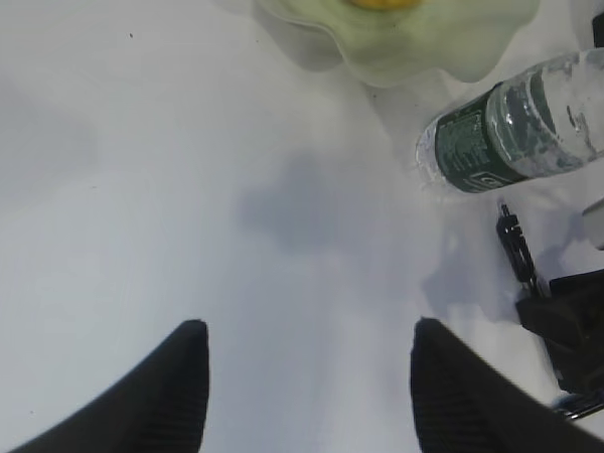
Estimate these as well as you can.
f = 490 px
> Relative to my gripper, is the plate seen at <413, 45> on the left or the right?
right
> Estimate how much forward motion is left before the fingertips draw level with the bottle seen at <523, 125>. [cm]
16.2 cm
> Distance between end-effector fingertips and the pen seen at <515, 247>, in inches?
11.4 in
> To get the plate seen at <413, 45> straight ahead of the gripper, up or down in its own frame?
up
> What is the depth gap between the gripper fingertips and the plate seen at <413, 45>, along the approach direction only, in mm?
279 mm
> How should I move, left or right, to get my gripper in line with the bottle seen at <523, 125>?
right
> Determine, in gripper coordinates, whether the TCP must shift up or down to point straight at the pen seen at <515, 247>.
down
